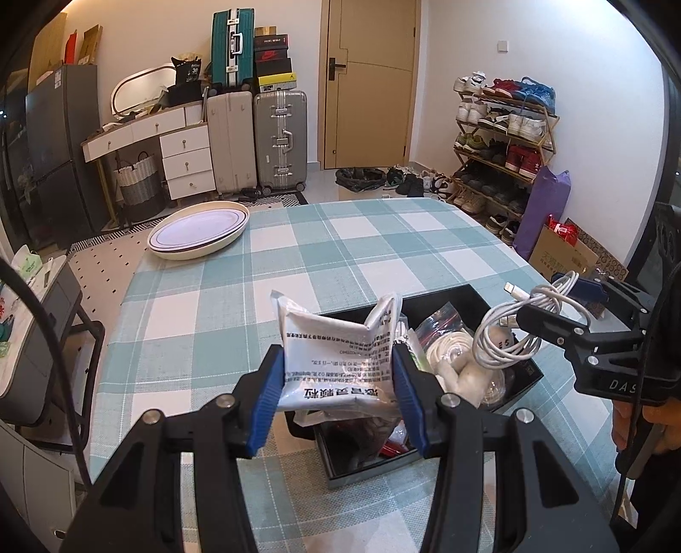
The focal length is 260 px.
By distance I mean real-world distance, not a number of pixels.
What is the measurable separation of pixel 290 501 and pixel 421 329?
0.588ft

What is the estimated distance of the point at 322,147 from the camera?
210.1cm

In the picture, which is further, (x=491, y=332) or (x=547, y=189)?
(x=547, y=189)

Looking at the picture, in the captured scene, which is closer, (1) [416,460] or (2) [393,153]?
(1) [416,460]

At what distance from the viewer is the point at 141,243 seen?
49.81 inches

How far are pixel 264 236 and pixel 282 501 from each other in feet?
1.275

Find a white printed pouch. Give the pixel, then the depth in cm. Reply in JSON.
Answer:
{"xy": [336, 362], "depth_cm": 12.3}

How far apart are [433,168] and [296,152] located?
130.1cm

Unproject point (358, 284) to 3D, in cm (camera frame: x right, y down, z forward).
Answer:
(2.5, 0.2, 34.4)

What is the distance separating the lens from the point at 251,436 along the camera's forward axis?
6.4cm

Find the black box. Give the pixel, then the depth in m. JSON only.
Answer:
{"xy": [517, 385], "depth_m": 0.172}

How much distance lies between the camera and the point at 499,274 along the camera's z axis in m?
0.380

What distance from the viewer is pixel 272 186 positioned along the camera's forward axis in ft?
5.593

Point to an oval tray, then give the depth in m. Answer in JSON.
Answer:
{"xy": [198, 230], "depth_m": 0.426}

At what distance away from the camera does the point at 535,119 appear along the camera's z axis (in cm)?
89.7

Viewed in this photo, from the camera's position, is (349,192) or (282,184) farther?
(282,184)

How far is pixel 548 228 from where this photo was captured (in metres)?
0.934

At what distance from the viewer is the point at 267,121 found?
1.396 m

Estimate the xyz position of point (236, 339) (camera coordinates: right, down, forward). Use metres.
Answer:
(-0.111, 0.062, 0.264)

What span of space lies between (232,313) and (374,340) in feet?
0.728
